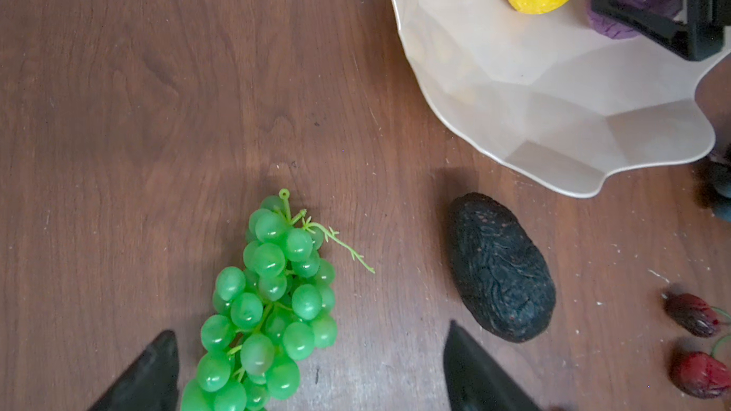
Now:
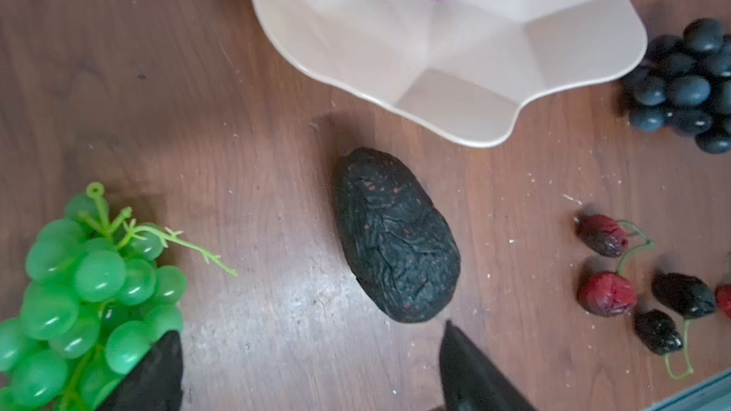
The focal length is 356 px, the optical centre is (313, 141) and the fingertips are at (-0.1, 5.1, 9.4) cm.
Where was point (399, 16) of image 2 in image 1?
[504, 102]
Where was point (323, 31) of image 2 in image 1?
[451, 104]
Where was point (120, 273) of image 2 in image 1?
[312, 246]
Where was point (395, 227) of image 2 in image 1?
[503, 253]
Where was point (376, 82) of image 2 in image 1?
[489, 143]
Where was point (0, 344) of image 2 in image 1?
[228, 280]
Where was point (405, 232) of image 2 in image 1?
[511, 257]
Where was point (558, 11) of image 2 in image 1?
[635, 109]
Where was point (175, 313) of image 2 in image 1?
[330, 292]
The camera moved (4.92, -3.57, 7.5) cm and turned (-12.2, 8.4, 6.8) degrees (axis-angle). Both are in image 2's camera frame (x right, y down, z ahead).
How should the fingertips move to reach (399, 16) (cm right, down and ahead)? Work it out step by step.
In image 1: (504, 102)
Lens distortion: small
Without the rotation = (504, 102) rotated by (12.2, -8.4, -6.8) degrees = (439, 8)
Disparity in x = 439 - 399 = 40 px
Pixels from centre = 439 - 313 = 126 px
Depth = (focal length × move right - pixels from centre × move ahead) / disparity = (356 × 4.92 - 126 × 7.5) / 40 = (1751.52 - 945) / 40 = 806.52 / 40 = 20.2 cm
Right of the camera ≈ 4.8 cm
Down from the camera ≈ -6.6 cm
Offset = (right, down, depth) - fingertips = (4.8, -6.6, 20.2) - (-0.1, 5.1, 9.4) = (4.9, -11.7, 10.8) cm
Is that point where the fingertips would close? no
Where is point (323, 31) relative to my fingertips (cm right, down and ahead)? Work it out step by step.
In image 1: (451, 104)
Lens distortion: small
Without the rotation = (451, 104) rotated by (12.2, -8.4, -6.8) degrees = (389, 14)
Disparity in x = 389 - 323 = 66 px
Pixels from centre = 389 - 313 = 76 px
Depth = (focal length × move right - pixels from centre × move ahead) / disparity = (356 × 4.92 - 76 × 7.5) / 66 = (1751.52 - 570) / 66 = 1181.52 / 66 = 17.9 cm
Right of the camera ≈ 0.5 cm
Down from the camera ≈ -5.2 cm
Offset = (right, down, depth) - fingertips = (0.5, -5.2, 17.9) - (-0.1, 5.1, 9.4) = (0.6, -10.3, 8.5) cm
Is that point where the fingertips would close? no
